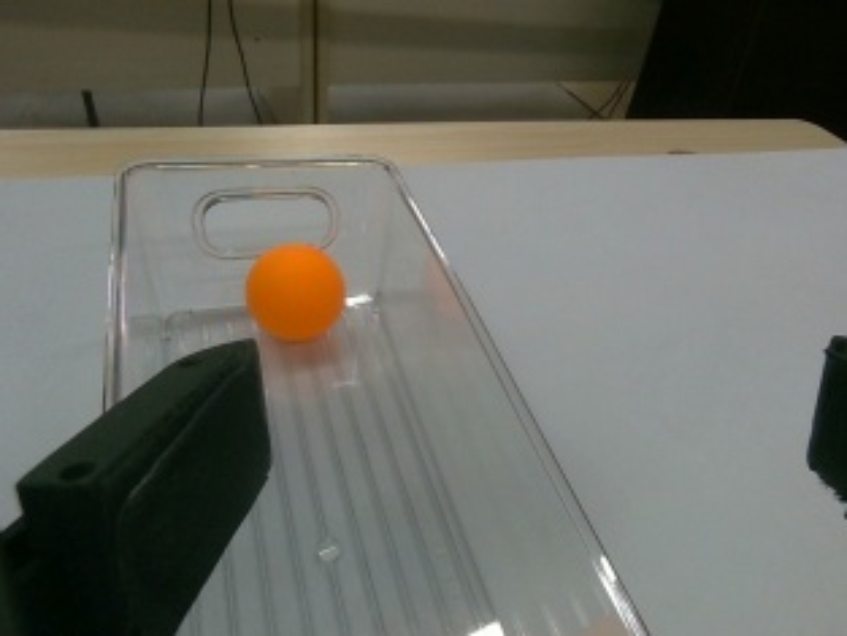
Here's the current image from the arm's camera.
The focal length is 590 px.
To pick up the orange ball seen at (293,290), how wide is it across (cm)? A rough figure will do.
4cm
